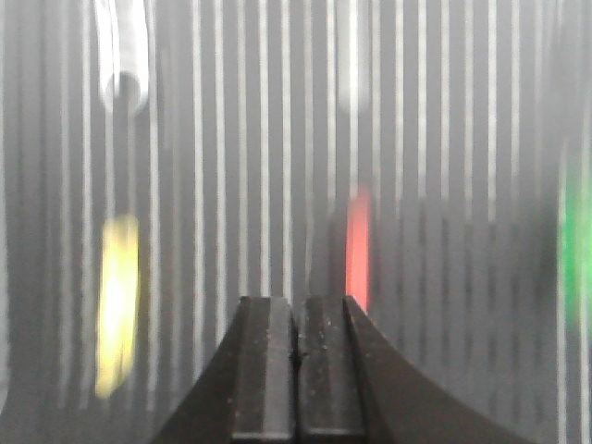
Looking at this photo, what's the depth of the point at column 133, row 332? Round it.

33 centimeters.

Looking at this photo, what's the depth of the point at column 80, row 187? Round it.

34 centimeters.

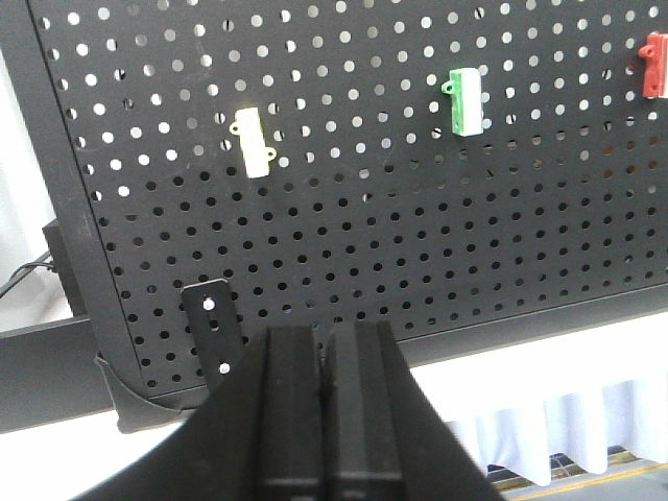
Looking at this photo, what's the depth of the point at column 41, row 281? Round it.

52 centimeters.

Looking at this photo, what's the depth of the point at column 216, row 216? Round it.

32 centimeters.

